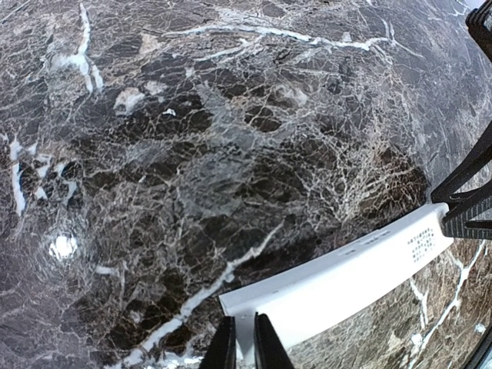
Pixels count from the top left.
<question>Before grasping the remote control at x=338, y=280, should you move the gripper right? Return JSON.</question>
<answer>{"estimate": true}</answer>
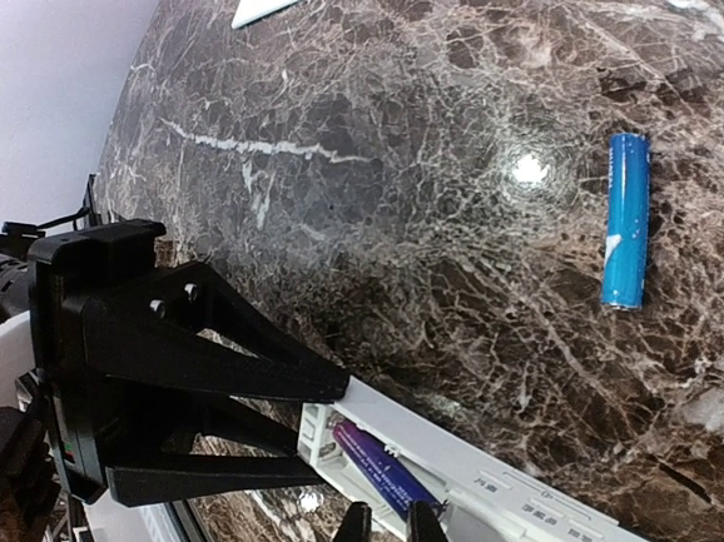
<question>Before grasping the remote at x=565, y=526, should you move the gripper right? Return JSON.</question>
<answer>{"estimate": true}</answer>
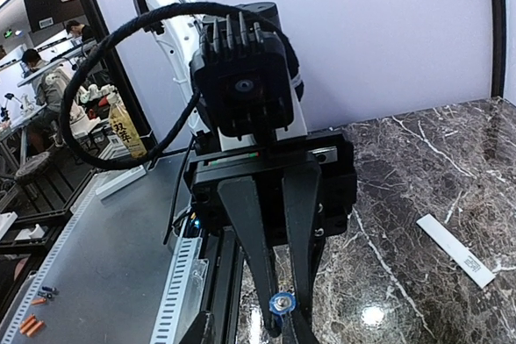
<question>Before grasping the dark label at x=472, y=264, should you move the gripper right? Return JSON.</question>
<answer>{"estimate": true}</answer>
